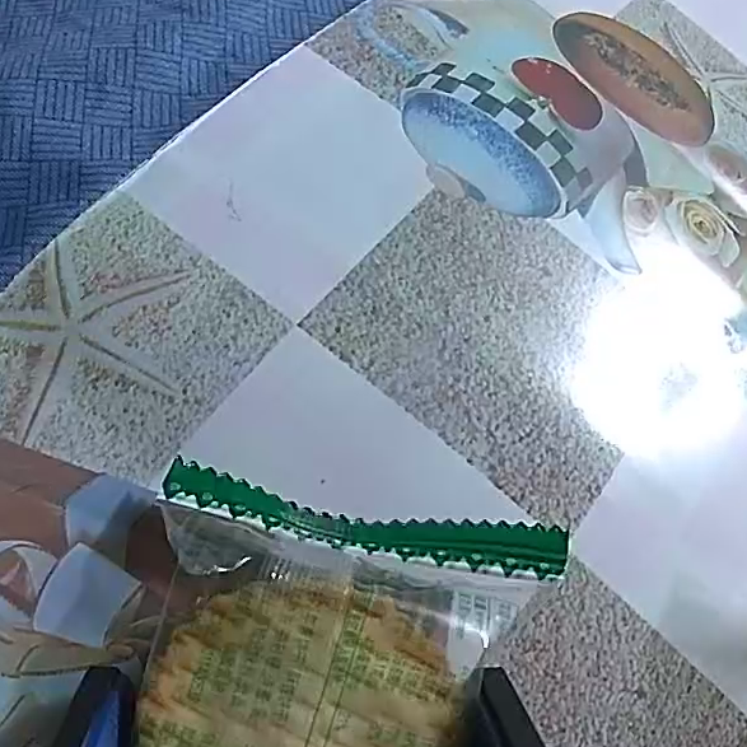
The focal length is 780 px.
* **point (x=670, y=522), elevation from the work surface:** 0.000 meters
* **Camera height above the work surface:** 0.132 meters
